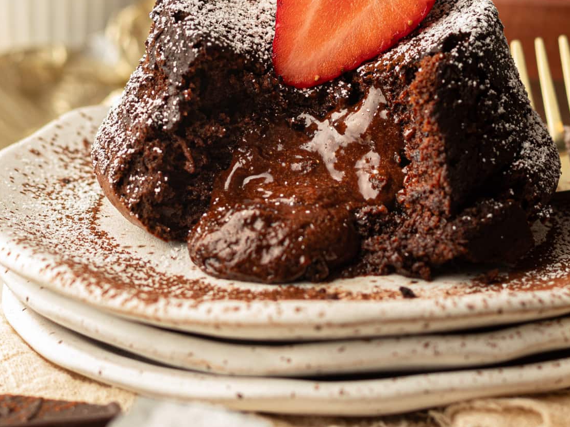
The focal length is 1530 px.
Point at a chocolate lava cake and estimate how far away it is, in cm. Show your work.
Pixel: (324, 142)
Edges: (109, 117), (558, 167)
Apparent size = √((558 − 109)² + (167 − 117)²) = 452 px
True size ≈ 8.8 cm
Depth = focal length × true size / apparent size = 1530 × 8.8 / 452 = 29.8 cm
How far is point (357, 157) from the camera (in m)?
0.30
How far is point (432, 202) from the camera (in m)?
0.29
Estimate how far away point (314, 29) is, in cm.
30.7
